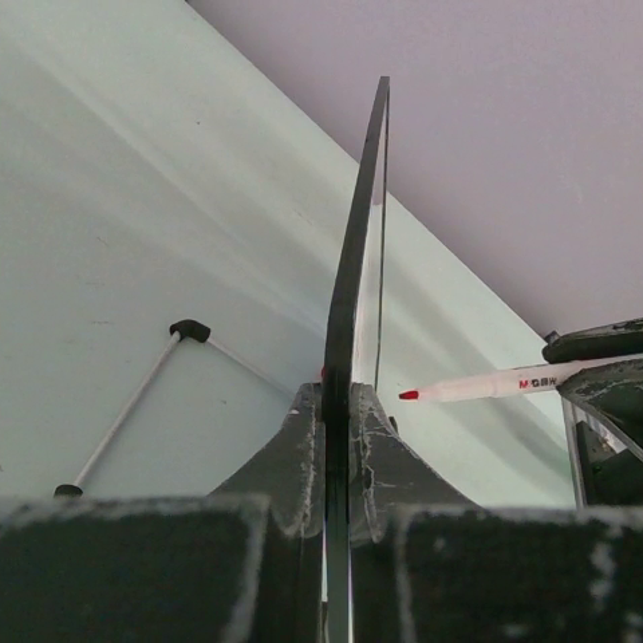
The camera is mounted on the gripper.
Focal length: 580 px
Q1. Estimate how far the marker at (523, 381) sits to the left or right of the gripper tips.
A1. right: 2.6 in

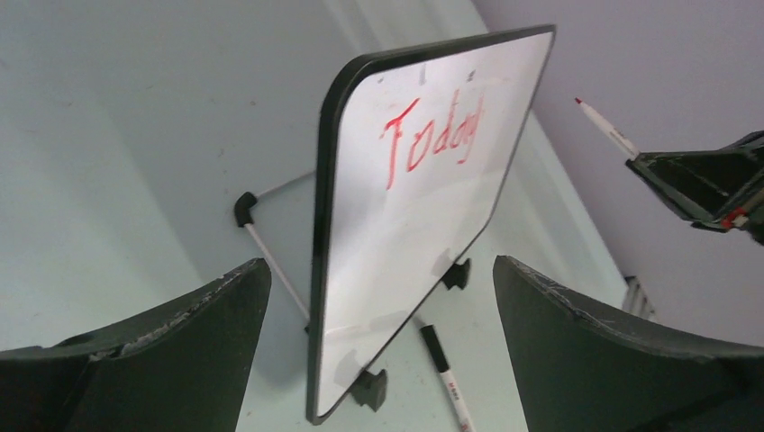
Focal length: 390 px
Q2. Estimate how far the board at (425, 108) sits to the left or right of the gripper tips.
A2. right: 0.8 in

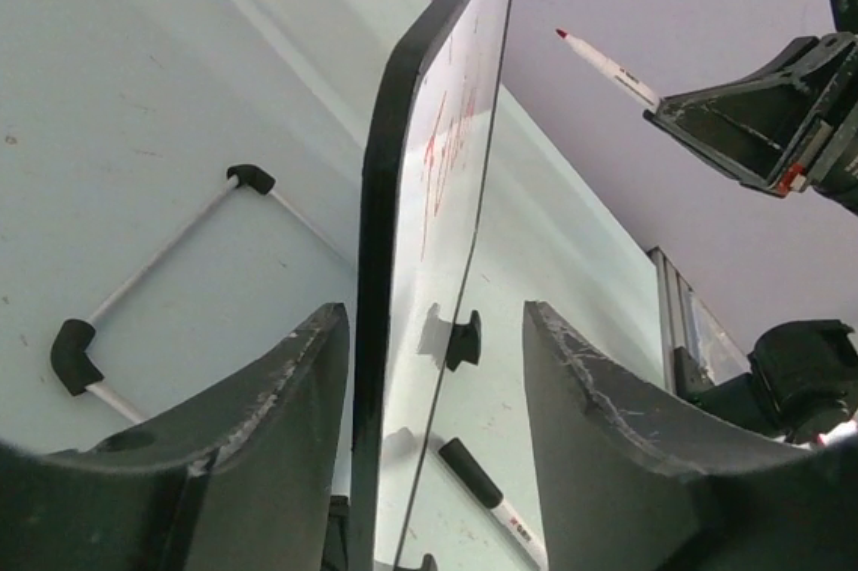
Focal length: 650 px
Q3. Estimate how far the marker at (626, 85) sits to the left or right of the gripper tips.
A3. right: 4.5 in

